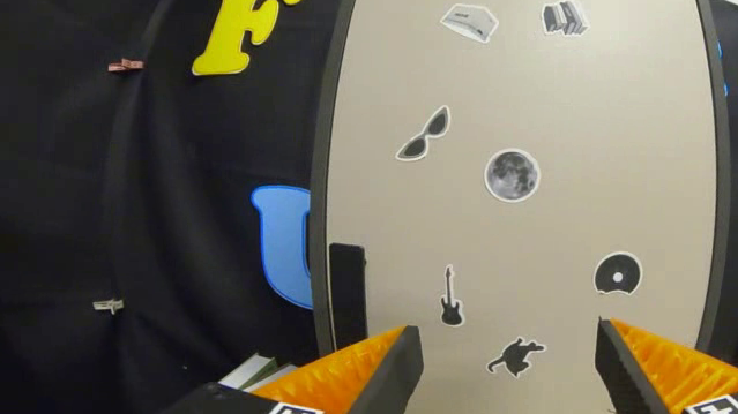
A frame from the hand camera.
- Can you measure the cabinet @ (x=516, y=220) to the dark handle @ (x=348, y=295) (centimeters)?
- 16.6 cm
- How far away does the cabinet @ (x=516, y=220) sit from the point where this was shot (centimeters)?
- 28.8 cm
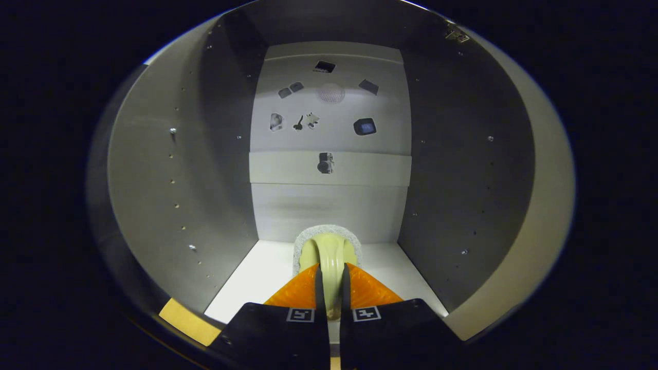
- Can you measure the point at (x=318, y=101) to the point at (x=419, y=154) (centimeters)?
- 24.3 cm
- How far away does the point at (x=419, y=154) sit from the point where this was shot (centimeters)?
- 29.7 cm
